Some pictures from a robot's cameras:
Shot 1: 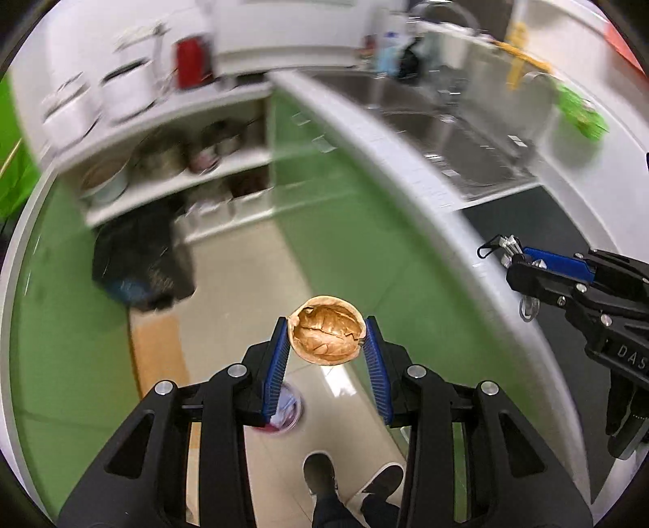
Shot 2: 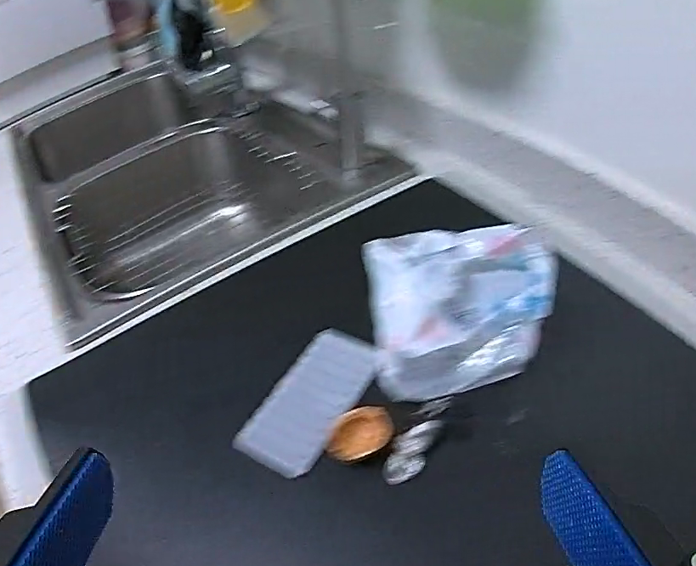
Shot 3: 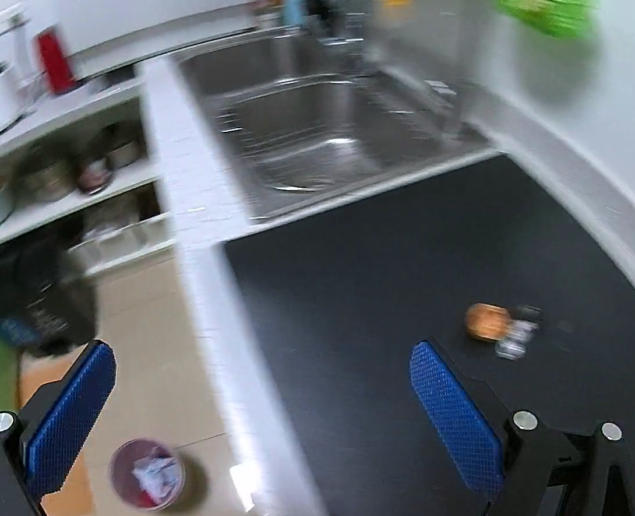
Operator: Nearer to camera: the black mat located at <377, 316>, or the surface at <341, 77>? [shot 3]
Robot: The black mat located at <377, 316>.
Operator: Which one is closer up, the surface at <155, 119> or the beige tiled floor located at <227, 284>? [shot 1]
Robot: The surface at <155, 119>.
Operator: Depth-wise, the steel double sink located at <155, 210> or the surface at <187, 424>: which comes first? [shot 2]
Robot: The surface at <187, 424>.
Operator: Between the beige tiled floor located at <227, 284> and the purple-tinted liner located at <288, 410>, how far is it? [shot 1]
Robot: Roughly 25.6 inches.
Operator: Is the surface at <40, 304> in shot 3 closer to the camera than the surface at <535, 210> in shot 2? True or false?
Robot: False.
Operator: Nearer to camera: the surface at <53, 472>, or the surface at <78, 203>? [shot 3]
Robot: The surface at <53, 472>.
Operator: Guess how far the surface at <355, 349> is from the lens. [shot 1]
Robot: Roughly 4.5 inches.
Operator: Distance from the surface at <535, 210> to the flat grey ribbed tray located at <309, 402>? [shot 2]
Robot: Roughly 11.9 inches.
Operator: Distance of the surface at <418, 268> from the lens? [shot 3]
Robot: Roughly 13.9 inches.
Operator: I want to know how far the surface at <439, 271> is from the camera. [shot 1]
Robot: Roughly 13.2 inches.
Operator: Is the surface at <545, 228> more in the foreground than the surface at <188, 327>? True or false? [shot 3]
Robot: True.
